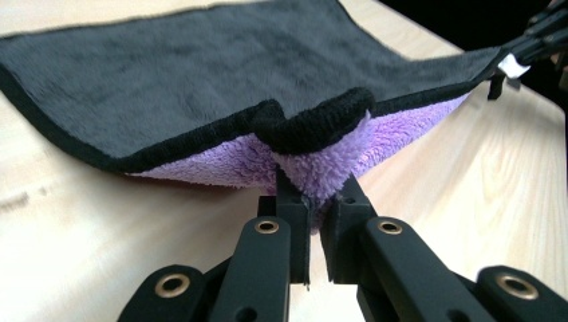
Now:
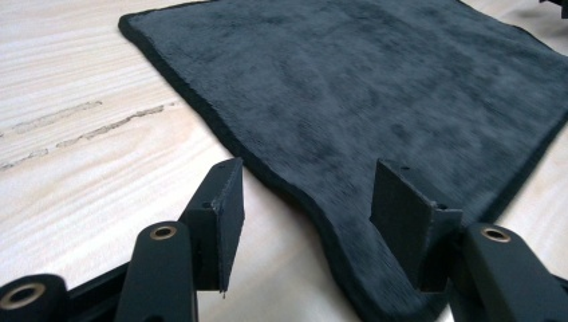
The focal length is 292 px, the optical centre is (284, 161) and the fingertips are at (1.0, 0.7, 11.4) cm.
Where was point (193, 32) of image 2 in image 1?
[79, 66]
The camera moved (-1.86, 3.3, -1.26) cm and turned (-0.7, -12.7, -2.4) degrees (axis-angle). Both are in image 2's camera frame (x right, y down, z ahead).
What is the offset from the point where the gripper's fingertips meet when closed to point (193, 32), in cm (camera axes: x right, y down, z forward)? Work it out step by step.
Match in image 1: (79, 66)
Lens distortion: small
Corrected for the turn = (79, 66) rotated by (0.7, 12.7, 2.4) degrees = (167, 67)
Disparity in y = 67 − 32 = 35 px
Pixels from centre = 67 − 161 = -94 px
Depth = (focal length × move down − pixels from centre × move ahead) / disparity = (292 × 3.3 − (-94) × (-1.26)) / 35 = (963.6 − 118.44) / 35 = 845.16 / 35 = 24.1 cm
Right of the camera = (x − centre x) × depth / focal length = (193 − 284) × 24.1 / 292 = -7.5 cm
Down from the camera = (y − centre y) × depth / focal length = (32 − 161) × 24.1 / 292 = -10.6 cm
From the fingertips = (right, down, depth) − fingertips = (-7.5, -10.6, 24.1) − (1.0, 0.7, 11.4) = (-8.5, -11.3, 12.7) cm
Is that point where the fingertips would close? no
